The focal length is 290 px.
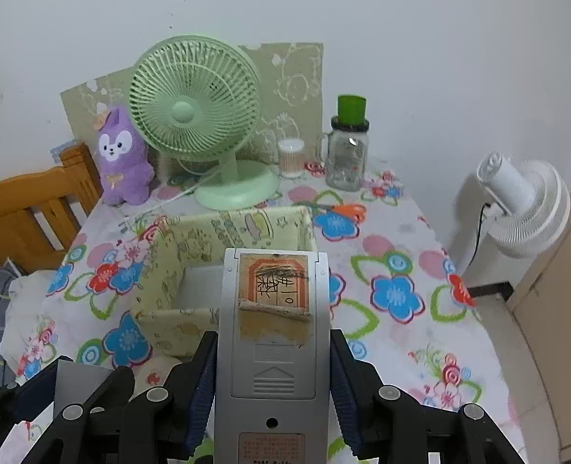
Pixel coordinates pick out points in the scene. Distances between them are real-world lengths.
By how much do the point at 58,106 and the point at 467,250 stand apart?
114.8cm

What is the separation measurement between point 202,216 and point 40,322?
345 mm

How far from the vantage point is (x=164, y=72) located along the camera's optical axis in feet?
1.084

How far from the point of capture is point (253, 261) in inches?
4.57

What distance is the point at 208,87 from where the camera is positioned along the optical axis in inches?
13.63

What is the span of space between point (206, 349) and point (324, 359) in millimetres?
44

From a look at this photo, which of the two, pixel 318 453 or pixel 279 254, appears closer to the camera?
pixel 318 453

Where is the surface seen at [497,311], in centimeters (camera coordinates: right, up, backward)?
(107.0, -36.2, -113.2)

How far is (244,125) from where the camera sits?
1.342 ft

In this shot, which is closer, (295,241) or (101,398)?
(101,398)

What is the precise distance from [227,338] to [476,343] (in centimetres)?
36.4

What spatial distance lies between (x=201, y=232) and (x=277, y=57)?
401 millimetres

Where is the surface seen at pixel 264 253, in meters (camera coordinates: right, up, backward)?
(-0.009, -0.009, -0.118)

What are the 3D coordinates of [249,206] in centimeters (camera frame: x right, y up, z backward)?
(-6.7, 4.8, -53.9)

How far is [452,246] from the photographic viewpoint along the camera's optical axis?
0.923m

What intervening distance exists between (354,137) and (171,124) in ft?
1.025

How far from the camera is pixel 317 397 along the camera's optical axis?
0.092 metres

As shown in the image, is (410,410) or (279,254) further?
(279,254)

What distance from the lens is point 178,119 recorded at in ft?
1.235

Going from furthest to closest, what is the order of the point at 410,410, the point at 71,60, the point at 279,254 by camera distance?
the point at 71,60
the point at 279,254
the point at 410,410

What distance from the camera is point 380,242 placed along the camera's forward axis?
1.507 feet

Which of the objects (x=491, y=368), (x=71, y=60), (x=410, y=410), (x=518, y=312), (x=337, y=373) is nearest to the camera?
(x=410, y=410)

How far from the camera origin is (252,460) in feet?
0.257
